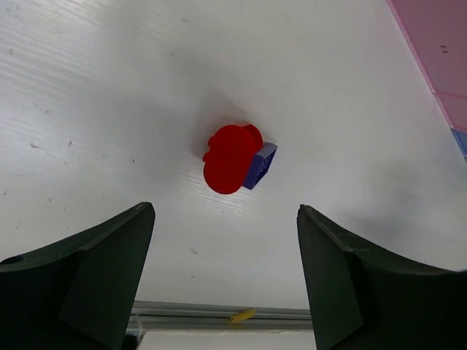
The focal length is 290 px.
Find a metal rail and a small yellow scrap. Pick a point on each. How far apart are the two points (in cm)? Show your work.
Metal rail: pixel (220, 316), depth ≈ 40.6 cm
Small yellow scrap: pixel (242, 316), depth ≈ 41.8 cm
Difference across the image ≈ 3.3 cm
Depth difference = 41.8 − 40.6 = 1.2 cm
Distance = √(difference across the image² + depth difference²) = √(3.3² + 1.2²) = 3.5 cm
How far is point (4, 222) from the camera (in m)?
0.245
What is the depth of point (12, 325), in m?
0.061
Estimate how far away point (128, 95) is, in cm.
23.1
